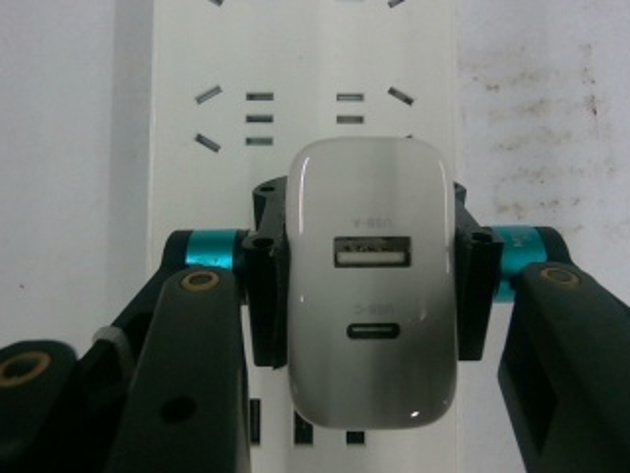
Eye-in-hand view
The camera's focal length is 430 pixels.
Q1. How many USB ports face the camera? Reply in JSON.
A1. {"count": 2}

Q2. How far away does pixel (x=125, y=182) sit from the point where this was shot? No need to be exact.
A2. Approximately 6 inches

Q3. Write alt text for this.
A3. A gripper holding a white charger over a power strip.

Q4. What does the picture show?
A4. A black robotic gripper with teal parts holds a glossy white USB charger above a white power strip on a pale, slightly stained surface.

